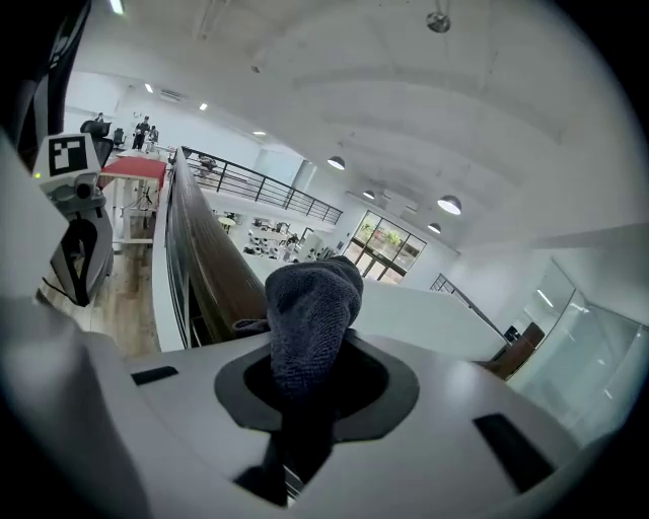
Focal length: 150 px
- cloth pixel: x=311, y=302
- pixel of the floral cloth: not in this picture
